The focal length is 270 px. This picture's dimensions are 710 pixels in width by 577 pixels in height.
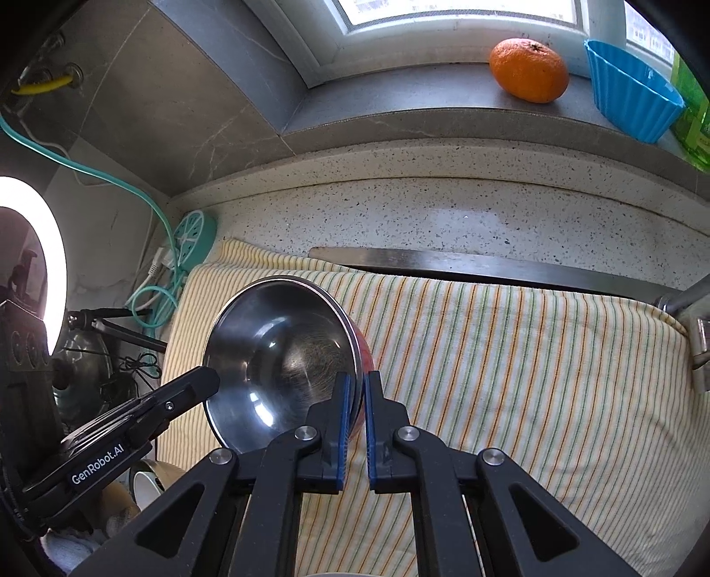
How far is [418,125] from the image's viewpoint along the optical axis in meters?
0.22

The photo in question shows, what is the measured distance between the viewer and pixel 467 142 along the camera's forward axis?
0.21 m

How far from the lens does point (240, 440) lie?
5.66 inches

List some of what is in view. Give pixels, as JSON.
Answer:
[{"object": "cup", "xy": [148, 482]}]

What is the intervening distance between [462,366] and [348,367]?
8.4cm

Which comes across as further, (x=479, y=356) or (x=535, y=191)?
(x=535, y=191)

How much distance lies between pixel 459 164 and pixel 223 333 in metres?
0.26

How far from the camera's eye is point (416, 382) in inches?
7.46

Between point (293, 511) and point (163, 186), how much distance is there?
0.59 meters

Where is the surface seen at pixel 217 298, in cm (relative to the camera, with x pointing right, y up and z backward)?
(-16.8, 1.1, -30.1)

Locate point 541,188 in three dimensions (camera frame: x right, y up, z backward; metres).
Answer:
(0.194, 0.125, -0.219)

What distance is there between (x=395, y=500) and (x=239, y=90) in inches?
15.80

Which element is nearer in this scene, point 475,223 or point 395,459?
point 395,459

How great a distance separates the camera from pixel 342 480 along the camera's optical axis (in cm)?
6.4

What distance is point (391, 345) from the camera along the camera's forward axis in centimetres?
20.7

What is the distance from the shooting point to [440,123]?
0.21 meters

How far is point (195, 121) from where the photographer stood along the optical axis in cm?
24.1

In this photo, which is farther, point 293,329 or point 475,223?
point 475,223
